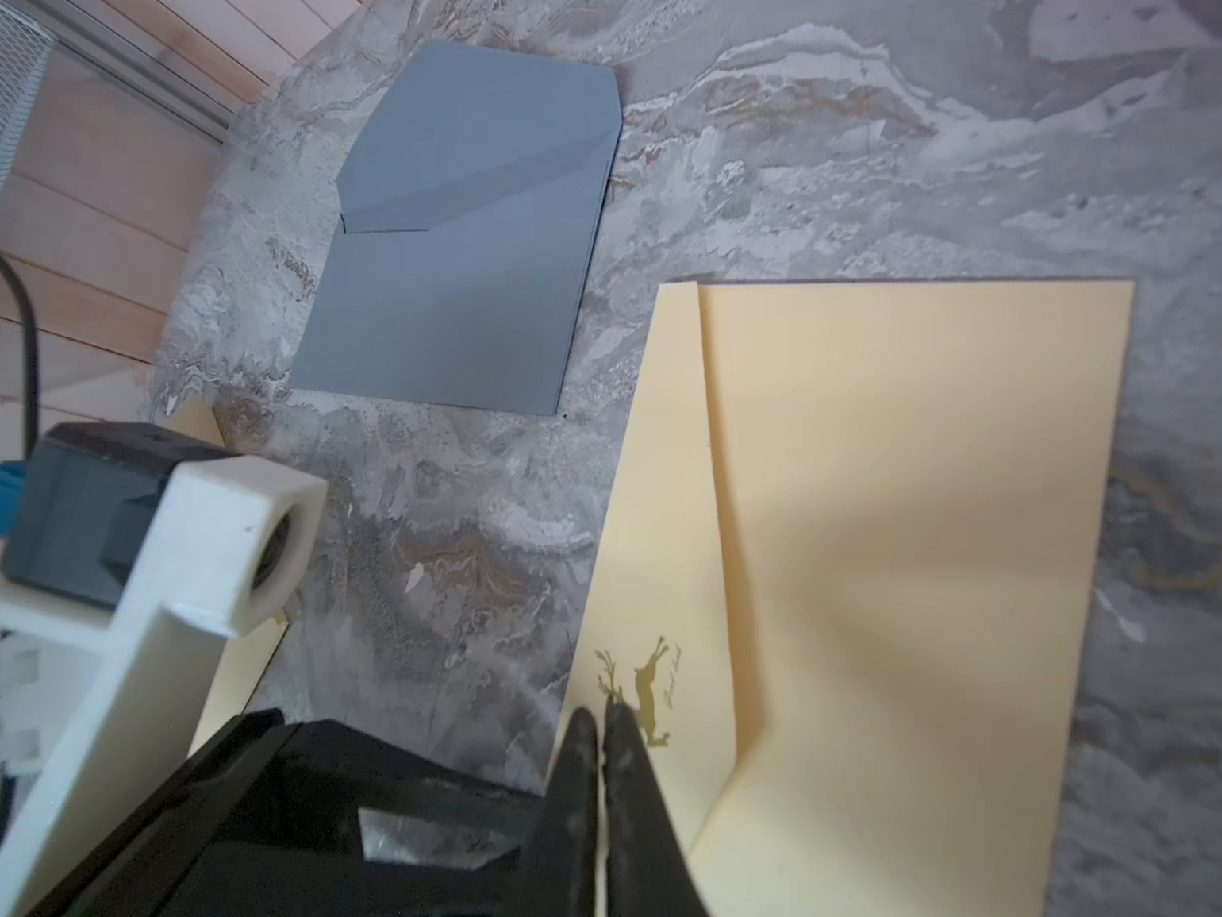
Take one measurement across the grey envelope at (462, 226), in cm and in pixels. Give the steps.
Real size ~ 16.9 cm
Endpoints: (421, 404), (503, 51)
Apparent size = sqrt((503 - 421)**2 + (404 - 51)**2) = 362 px
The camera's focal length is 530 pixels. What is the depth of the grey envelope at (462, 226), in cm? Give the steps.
Depth = focal length * real size / apparent size = 530 * 16.9 / 362 = 24.7 cm
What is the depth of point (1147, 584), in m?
0.099
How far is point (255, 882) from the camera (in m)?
0.095
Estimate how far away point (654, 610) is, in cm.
15.5
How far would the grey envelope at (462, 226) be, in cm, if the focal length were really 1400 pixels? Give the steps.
Depth = focal length * real size / apparent size = 1400 * 16.9 / 362 = 65.4 cm
